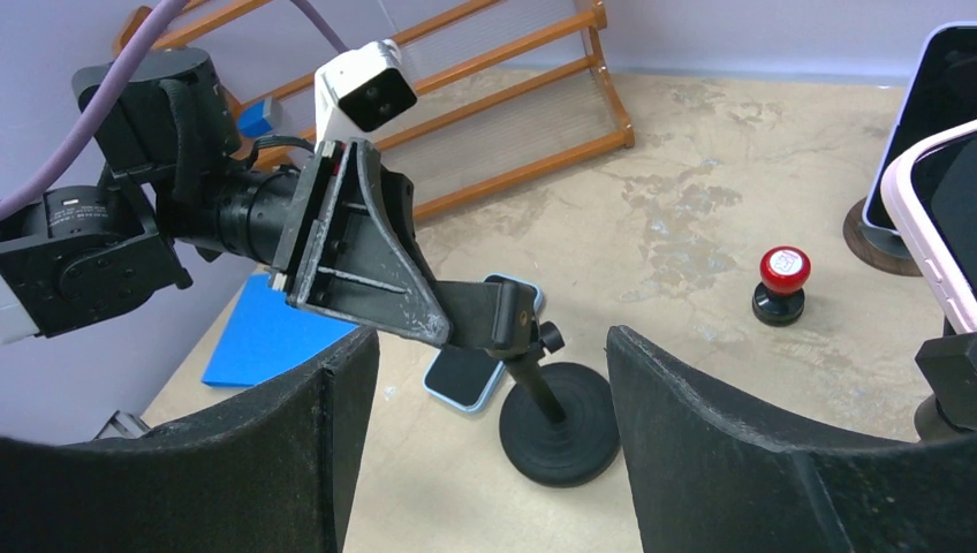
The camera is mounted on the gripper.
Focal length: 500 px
Q: Rotating the picture 90 degrees counterclockwise, which would sit farther right, the red-capped knob or the pink phone?
A: the red-capped knob
Q: Would it be accurate to say the red-capped knob is farther from the camera than the pink phone?
A: yes
Q: From which side should air be blown at the red-capped knob to move it away from the photo's middle, right or left?
A: left
Q: Does a leftward nudge carry the red-capped knob toward the centre or away from the centre of the image?
A: toward the centre
Q: If a loop walks image rows from top to bottom, which of the pink phone or the red-capped knob does it hit last?
A: the red-capped knob
Q: Seen from the wrist camera, if a straight sideways move brings the gripper against the pink phone, which side of the pink phone, right or left, gets touched?
A: left
